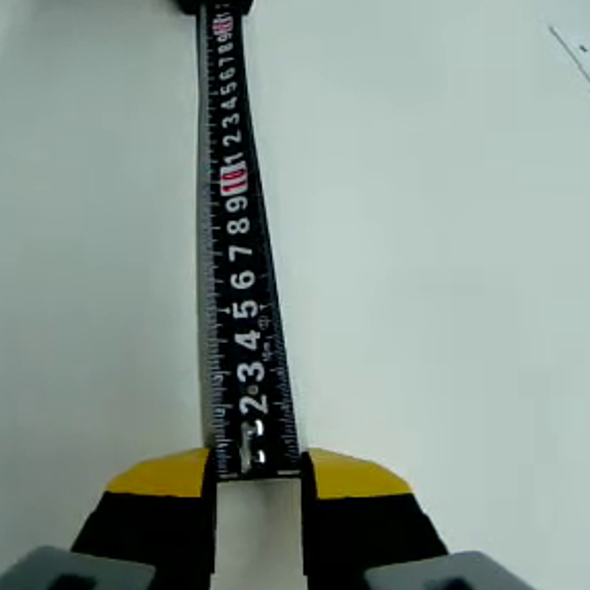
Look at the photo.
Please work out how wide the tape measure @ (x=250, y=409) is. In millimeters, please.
23 millimeters
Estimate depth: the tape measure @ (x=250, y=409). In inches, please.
4.8 inches
